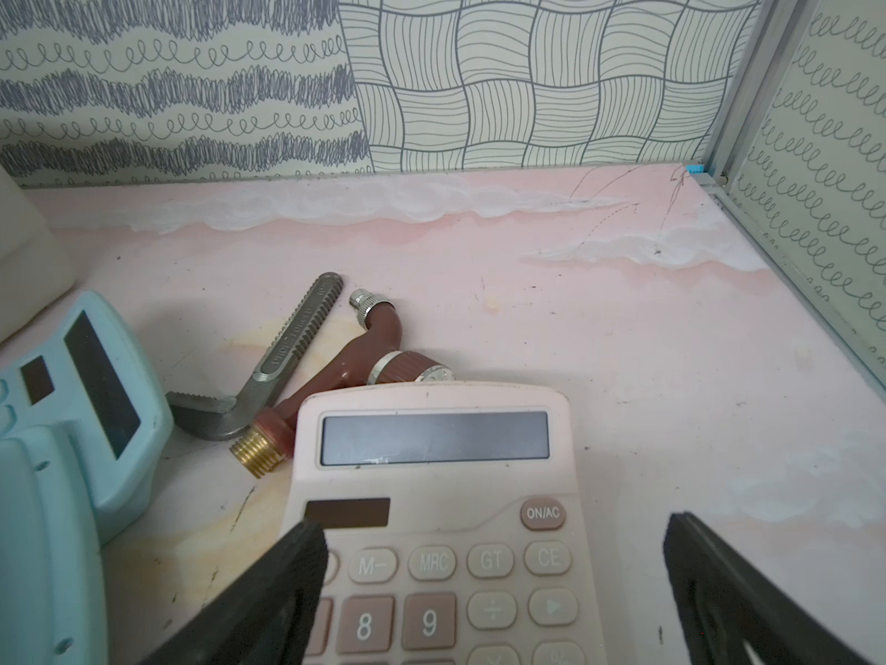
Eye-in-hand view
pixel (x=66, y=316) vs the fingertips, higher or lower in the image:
higher
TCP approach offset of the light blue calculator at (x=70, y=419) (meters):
0.073
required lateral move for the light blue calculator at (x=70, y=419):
left
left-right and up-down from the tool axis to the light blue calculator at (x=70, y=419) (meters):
left by 0.198; down by 0.026
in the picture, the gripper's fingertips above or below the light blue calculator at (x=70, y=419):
below
